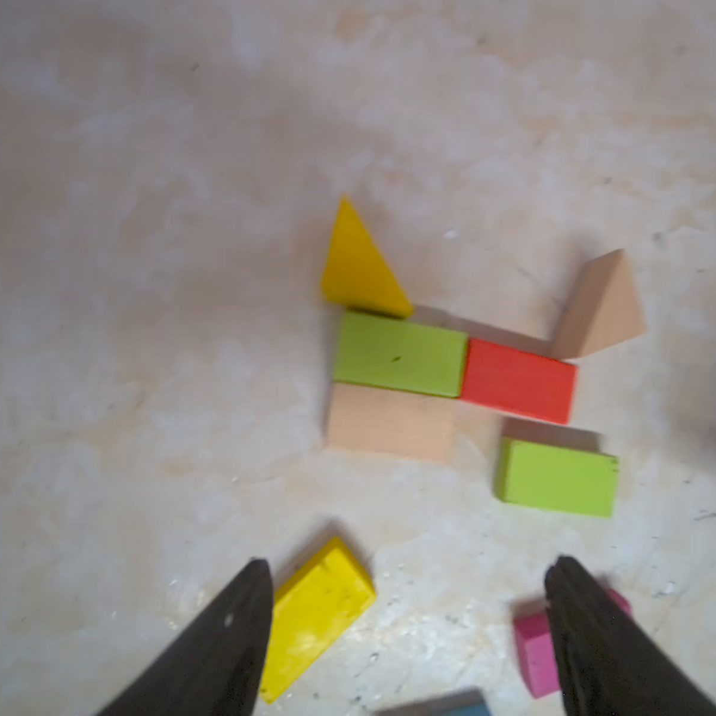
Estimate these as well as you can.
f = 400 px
Input: After img = np.fliplr(img), which side of the red block at (512,381) is the tan block at (401,423) on, left or right?
Output: right
Input: Sliding the red block at (512,381) straight sideways in the image until it meets the tan block at (401,423), which direction would it travel: right or left?
Output: left
